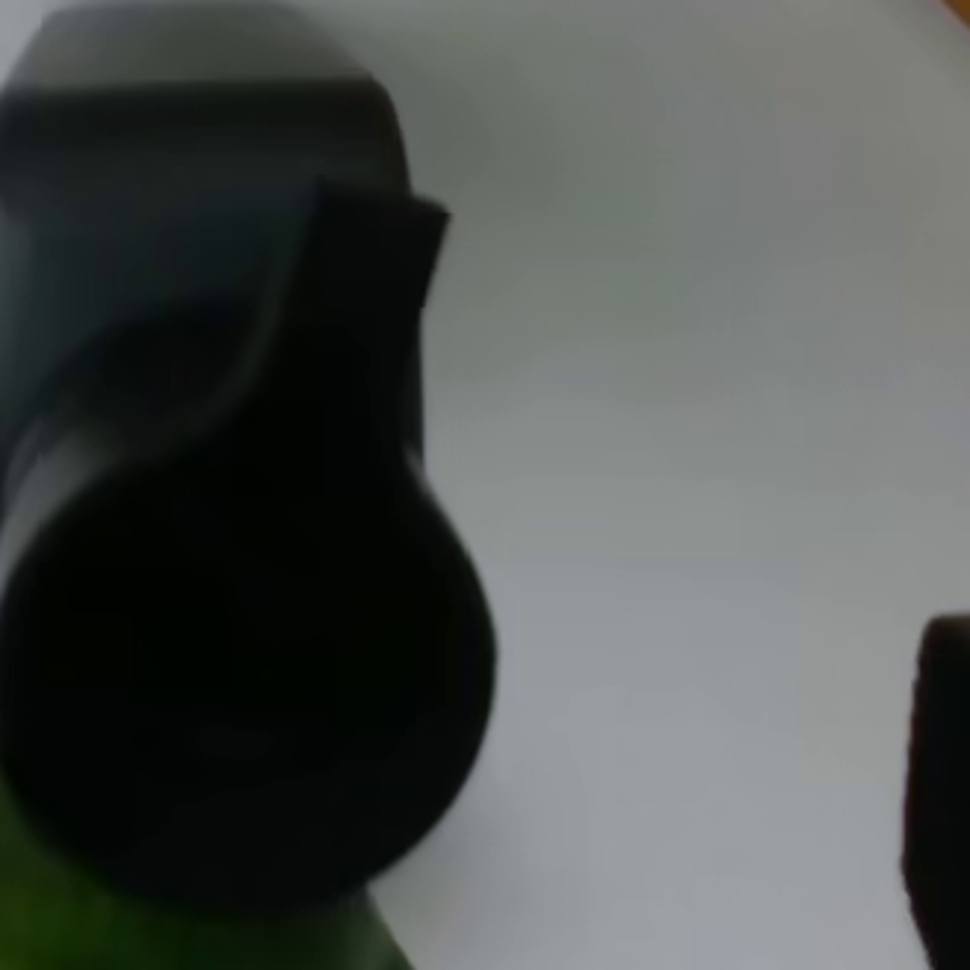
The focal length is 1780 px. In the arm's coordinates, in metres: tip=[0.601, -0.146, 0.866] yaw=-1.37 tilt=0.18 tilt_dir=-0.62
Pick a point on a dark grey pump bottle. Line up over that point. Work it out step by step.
Dark grey pump bottle: pixel (241, 652)
Going straight down, the gripper lands at: (286, 689)
Gap right in the image: about -0.003 m
Gap up in the image: about 0.004 m
Image right, in the arm's axes = (cos(yaw), sin(yaw)) = (cos(-1.37), sin(-1.37)) = (0.199, -0.980)
Image up, in the arm's axes = (-sin(yaw), cos(yaw)) = (0.980, 0.199)
Move = gap right * image right + gap up * image up = -0.003 * (0.199, -0.980) + 0.004 * (0.980, 0.199) = (0.003, 0.004) m
Goal = tip + move = (0.601, -0.146) + (0.003, 0.004) = (0.604, -0.142) m
Distance to move = sqrt(0.003^2 + 0.004^2) = 0.005 m
Lined up before moving (within 0.02 m)? 0.005 < 0.02, so yes
